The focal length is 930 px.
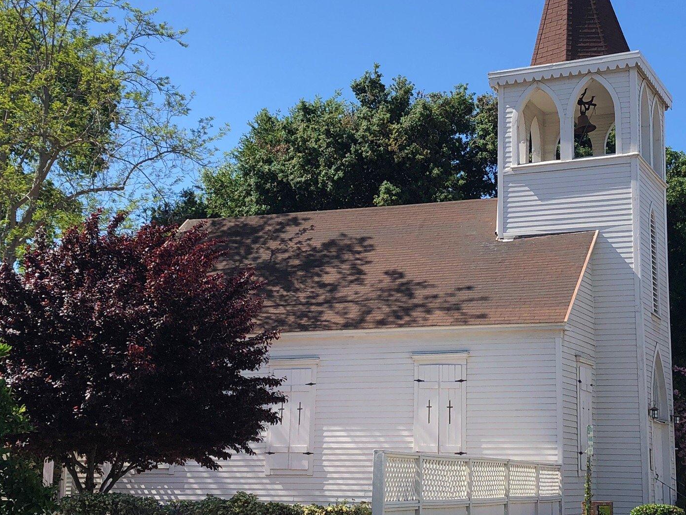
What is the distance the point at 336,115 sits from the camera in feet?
124

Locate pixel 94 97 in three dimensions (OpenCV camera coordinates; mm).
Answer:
(-7176, -4620, 27131)

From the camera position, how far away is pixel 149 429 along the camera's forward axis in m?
14.4

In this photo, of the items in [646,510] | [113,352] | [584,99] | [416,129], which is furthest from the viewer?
[416,129]

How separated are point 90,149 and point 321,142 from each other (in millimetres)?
10746

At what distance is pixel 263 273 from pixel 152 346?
11.1 meters

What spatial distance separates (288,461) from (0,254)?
11.2 m

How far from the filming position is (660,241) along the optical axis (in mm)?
24803

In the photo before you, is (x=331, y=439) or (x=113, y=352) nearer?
(x=113, y=352)

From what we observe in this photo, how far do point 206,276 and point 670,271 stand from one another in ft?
67.2

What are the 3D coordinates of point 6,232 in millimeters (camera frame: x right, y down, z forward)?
(-9560, -714, 27030)

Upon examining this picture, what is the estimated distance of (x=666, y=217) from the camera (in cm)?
2769

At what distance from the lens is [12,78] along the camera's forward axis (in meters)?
26.8

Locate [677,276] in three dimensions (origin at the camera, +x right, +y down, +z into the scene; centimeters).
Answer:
(1122, 63, 3071)

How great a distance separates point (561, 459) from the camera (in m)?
19.4

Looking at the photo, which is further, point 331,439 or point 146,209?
point 146,209

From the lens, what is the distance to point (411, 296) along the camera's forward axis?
2246 cm

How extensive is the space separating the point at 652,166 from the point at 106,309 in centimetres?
1620

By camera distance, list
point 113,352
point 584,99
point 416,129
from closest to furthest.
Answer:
1. point 113,352
2. point 584,99
3. point 416,129

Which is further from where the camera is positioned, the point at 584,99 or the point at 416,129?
the point at 416,129

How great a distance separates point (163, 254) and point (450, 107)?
23.5m

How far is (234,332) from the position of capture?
15607mm

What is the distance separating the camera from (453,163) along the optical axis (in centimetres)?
3702
